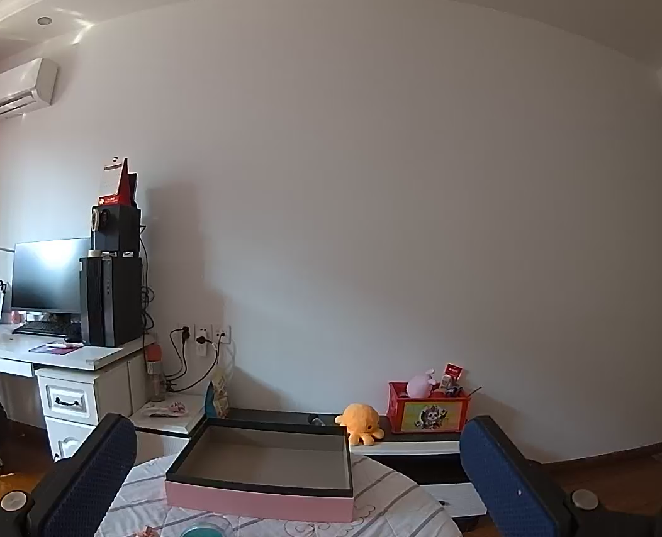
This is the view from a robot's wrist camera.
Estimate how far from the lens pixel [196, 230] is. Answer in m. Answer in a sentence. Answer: From the viewpoint of this photo, pixel [196, 230] is 1.70 m away.
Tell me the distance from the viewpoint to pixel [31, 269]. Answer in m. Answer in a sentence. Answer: Pixel [31, 269] is at a depth of 1.51 m.
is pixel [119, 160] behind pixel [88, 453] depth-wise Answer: yes
